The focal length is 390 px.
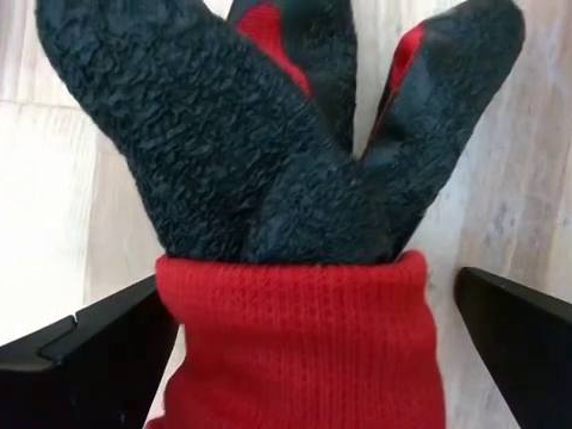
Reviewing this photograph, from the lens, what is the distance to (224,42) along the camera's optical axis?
2.48 inches

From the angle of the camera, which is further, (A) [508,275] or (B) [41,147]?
(B) [41,147]

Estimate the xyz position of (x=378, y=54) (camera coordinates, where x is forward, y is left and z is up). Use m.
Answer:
(0.112, -0.027, 0.046)

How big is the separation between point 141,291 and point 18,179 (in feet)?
0.271

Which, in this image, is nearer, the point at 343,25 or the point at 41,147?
the point at 343,25

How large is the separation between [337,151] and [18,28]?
13.2cm

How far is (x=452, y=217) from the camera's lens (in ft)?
0.363

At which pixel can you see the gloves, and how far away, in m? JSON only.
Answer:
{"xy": [292, 227], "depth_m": 0.063}

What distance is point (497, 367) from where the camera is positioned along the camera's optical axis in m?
0.089

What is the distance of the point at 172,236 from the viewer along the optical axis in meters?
0.071

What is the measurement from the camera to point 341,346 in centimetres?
6.2

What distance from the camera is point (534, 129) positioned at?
10.6 centimetres

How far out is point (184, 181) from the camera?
0.219 feet

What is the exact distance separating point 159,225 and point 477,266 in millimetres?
88

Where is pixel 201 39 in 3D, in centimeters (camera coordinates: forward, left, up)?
(6.2, 1.4, 2.8)

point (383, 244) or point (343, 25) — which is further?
point (343, 25)

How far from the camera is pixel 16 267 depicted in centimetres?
13.7

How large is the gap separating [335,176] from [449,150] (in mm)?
27
